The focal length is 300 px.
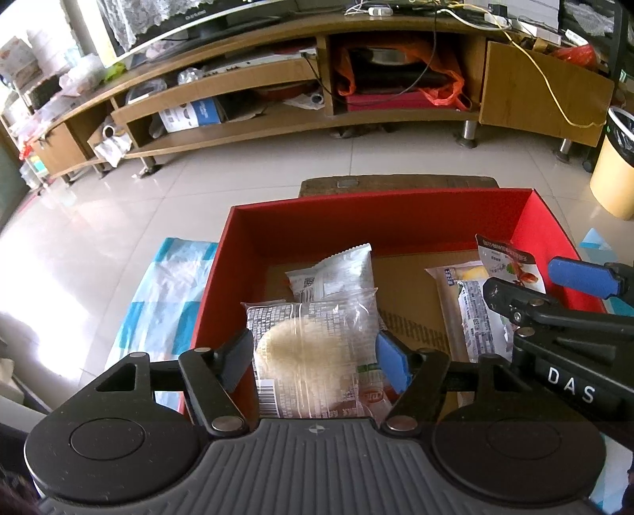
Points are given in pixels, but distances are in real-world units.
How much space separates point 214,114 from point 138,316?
754mm

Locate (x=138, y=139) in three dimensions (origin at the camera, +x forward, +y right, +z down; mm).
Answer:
(843, -631, -458)

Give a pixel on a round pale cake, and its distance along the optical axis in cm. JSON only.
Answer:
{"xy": [303, 355], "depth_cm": 15.9}

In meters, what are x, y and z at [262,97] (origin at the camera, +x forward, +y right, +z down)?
(0.843, -0.176, -0.558)

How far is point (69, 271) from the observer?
2.516 feet

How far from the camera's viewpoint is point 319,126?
73.4cm

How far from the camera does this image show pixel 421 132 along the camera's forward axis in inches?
32.67

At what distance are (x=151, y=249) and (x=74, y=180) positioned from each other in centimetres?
107.8

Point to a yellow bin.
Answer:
(612, 170)

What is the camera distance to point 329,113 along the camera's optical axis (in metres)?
0.722

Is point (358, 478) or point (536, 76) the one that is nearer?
point (358, 478)

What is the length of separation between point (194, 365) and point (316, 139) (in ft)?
2.969

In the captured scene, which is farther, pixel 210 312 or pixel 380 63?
pixel 380 63

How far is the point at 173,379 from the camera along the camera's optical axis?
0.087 meters

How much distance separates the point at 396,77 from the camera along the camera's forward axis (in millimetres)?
633

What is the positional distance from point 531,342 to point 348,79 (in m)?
0.739

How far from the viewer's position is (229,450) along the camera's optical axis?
5.2cm

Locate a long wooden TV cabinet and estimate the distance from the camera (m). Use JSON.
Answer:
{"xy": [277, 119], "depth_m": 0.769}

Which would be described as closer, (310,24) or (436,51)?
(310,24)

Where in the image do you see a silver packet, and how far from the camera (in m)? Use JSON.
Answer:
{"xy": [337, 269], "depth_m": 0.219}

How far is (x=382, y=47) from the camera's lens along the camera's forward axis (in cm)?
59.1

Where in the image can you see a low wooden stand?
[396, 184]

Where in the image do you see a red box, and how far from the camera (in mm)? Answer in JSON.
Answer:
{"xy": [396, 216], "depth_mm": 246}
